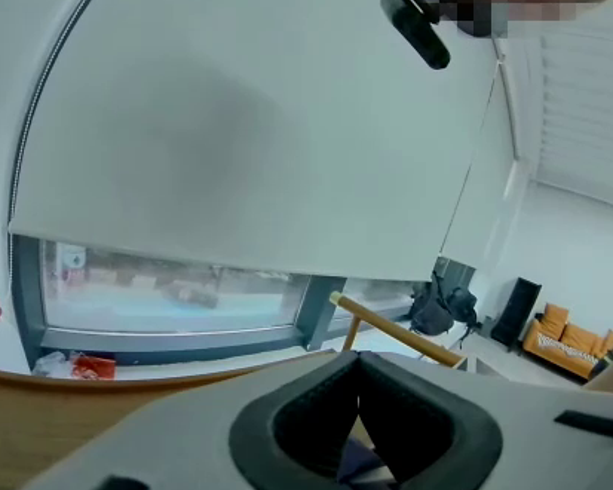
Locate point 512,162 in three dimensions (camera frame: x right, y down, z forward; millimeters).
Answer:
(2719, -1149, 2117)

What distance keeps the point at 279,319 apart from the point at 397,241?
0.612 m

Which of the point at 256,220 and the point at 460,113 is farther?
the point at 460,113

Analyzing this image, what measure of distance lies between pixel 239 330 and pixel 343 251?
0.476 meters

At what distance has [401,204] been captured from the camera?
2.800 ft

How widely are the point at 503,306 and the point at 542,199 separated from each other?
198.0 centimetres

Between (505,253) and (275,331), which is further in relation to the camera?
(505,253)

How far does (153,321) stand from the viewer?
2.220ft

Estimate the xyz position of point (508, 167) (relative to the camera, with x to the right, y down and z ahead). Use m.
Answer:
(2.436, -0.994, 1.976)

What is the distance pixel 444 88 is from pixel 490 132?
98.5 centimetres

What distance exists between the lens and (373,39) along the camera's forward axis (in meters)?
0.518

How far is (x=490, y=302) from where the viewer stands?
2.700m

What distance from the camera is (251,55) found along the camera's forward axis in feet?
1.300

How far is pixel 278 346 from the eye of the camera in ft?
2.710

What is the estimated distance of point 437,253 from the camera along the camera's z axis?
1249 millimetres

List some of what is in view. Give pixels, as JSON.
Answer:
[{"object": "window blind", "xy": [251, 116]}]

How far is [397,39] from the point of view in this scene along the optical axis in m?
0.559

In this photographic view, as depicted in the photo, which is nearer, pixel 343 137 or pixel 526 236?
pixel 343 137
